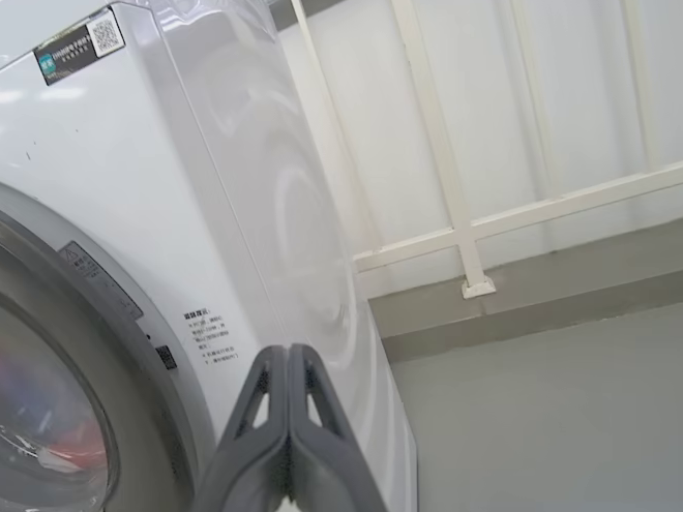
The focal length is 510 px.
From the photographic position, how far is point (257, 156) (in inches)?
18.18

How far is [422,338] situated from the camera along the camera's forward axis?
113.6 cm

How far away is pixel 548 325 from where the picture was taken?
1.11 meters

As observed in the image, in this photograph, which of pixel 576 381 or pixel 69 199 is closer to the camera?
pixel 69 199

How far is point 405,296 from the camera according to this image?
49.84 inches

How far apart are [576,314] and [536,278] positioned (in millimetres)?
120

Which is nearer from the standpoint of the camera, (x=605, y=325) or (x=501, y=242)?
(x=605, y=325)

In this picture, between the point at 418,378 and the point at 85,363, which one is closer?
the point at 85,363

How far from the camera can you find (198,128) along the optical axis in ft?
1.19

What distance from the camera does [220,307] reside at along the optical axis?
1.141ft

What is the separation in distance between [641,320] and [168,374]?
3.135 ft

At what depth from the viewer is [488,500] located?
73.7 cm

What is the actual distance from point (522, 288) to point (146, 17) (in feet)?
3.30

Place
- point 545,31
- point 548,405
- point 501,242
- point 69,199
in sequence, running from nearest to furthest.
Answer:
point 69,199 → point 548,405 → point 545,31 → point 501,242

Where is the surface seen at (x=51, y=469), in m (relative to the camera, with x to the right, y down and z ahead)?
(-0.326, 0.241, 0.525)

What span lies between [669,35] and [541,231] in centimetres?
43.8

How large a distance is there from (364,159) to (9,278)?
3.056 feet

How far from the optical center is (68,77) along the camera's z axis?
316 mm

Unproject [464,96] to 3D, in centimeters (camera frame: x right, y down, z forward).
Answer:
(25.2, -33.3, 112.5)

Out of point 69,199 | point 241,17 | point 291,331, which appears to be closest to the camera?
point 69,199

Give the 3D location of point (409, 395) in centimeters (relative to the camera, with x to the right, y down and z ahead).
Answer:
(13.2, 28.0, 103.5)

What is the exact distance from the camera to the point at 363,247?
4.083 ft

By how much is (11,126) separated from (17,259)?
0.314ft
